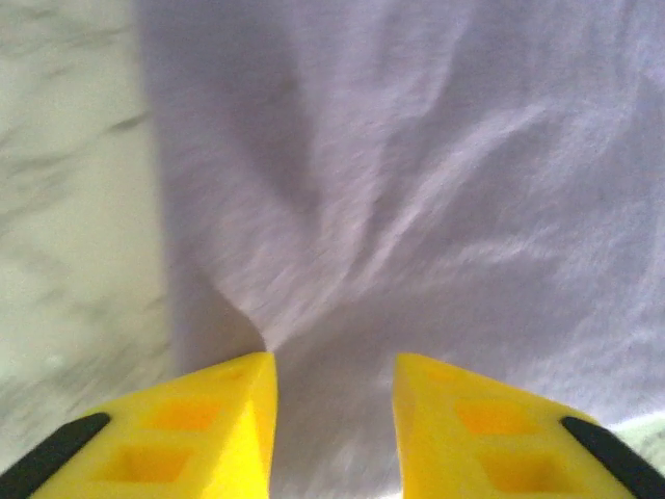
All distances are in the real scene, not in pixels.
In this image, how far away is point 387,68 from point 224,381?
0.077 m

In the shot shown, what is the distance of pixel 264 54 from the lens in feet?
0.276

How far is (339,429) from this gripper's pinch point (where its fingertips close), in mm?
30

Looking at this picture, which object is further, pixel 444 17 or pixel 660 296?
pixel 660 296

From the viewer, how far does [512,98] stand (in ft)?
0.358

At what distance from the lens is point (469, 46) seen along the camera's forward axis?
101 millimetres

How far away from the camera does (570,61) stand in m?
0.113

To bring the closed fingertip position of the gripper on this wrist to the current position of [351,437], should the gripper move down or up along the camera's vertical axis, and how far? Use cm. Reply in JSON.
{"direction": "down", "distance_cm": 2.5}

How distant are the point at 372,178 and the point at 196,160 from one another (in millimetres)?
41

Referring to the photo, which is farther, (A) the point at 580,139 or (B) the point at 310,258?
(A) the point at 580,139

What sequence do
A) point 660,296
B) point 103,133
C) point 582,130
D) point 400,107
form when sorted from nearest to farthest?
point 103,133 → point 400,107 → point 582,130 → point 660,296

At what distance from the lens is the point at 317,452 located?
115 mm

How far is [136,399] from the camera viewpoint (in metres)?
0.070

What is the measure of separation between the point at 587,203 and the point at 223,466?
12.9cm

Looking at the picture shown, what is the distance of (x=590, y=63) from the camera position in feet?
0.380

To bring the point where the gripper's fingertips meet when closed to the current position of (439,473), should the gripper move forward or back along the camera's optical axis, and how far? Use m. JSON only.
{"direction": "back", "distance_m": 0.035}

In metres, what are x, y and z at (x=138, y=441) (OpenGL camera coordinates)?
(-0.028, -0.028, -0.059)

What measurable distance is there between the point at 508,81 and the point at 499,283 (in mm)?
58

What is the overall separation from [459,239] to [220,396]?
0.248 feet

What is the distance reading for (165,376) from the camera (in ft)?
0.307

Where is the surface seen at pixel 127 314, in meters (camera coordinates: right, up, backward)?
(-0.044, -0.014, -0.087)

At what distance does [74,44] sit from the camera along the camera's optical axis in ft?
0.237

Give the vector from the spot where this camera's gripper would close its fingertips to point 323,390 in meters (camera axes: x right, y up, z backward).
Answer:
(-0.003, -0.009, -0.015)

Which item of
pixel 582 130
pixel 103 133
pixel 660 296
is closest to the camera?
pixel 103 133

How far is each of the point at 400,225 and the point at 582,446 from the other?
62 millimetres

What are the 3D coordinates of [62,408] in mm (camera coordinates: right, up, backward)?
(-58, -35, -87)

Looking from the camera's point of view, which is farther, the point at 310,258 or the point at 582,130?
the point at 582,130
